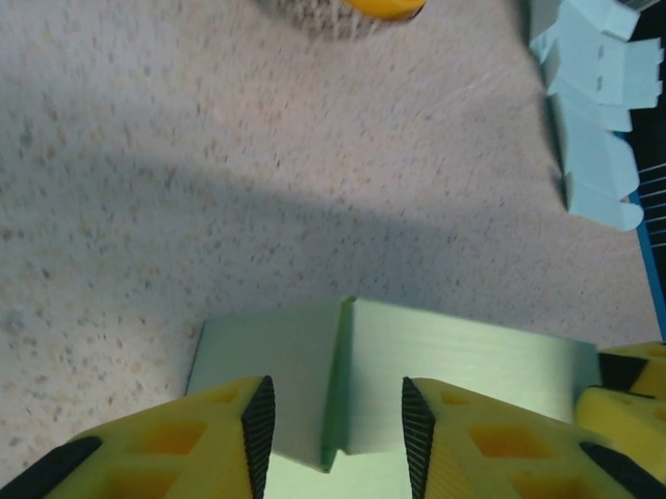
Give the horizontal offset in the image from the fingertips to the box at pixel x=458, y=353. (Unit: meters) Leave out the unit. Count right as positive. 0.039
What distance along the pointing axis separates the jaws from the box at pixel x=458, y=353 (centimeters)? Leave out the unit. 3.4
